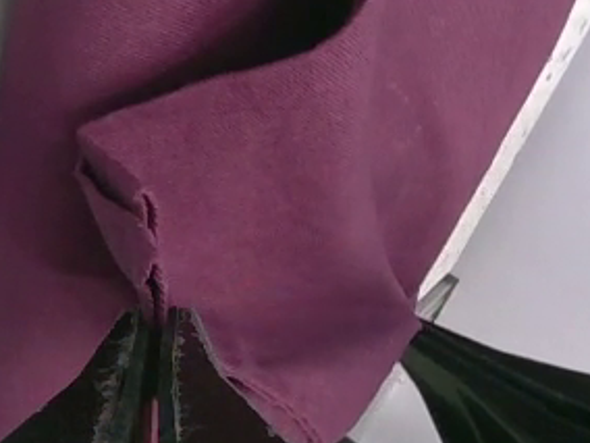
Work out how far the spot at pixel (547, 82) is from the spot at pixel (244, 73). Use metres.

0.601 m.

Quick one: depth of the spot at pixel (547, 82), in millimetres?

715 mm.

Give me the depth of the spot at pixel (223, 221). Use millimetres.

190 mm.

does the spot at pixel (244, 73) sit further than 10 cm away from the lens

Yes.

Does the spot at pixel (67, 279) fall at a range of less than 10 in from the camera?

Yes.

